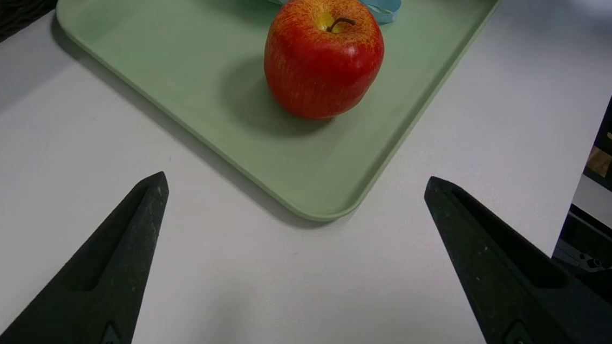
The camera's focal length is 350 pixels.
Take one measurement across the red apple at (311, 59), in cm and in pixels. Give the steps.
Actual size ≈ 7.7 cm
Edges: (264, 59), (383, 59)
Size in the image = 383 - 264 = 119 px
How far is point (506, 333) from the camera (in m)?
0.083
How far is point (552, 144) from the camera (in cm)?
30.2
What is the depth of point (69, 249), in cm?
20.4
